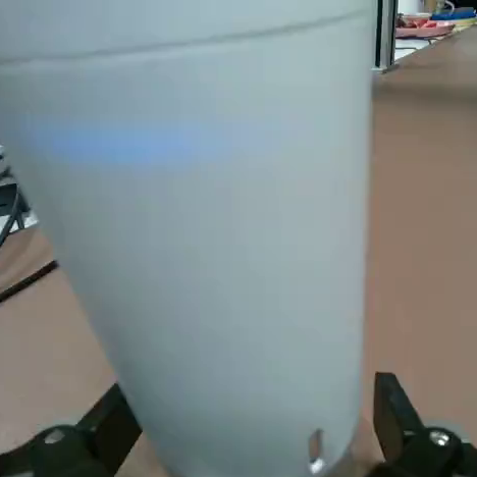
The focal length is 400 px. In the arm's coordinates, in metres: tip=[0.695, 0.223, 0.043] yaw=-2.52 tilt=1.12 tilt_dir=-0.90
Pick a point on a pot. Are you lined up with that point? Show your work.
Pot: pixel (200, 233)
Spot straight below the gripper: (274, 435)
Gap right in the image ≈ 0.005 m, after correcting for the viewing angle (in raw pixels, the point is left of the landing spot)
Gap up in the image ≈ -0.044 m, after correcting for the viewing angle (in raw pixels, the point is above the landing spot)
Image right, in the arm's axes = (cos(yaw), sin(yaw)) = (cos(-2.52), sin(-2.52)) = (-0.813, -0.582)
Image up, in the arm's axes = (-sin(yaw), cos(yaw)) = (0.582, -0.813)
Move = gap right × image right + gap up × image up = 0.005 × (-0.813, -0.582) + (-0.044) × (0.582, -0.813) = (-0.030, 0.033) m
Target = tip + move = (0.695, 0.223) + (-0.030, 0.033) = (0.665, 0.256) m
Distance to move = √((-0.030)² + 0.033²) = 0.045 m
Lined up (within 0.02 m)? 0.045 ≥ 0.02, so no
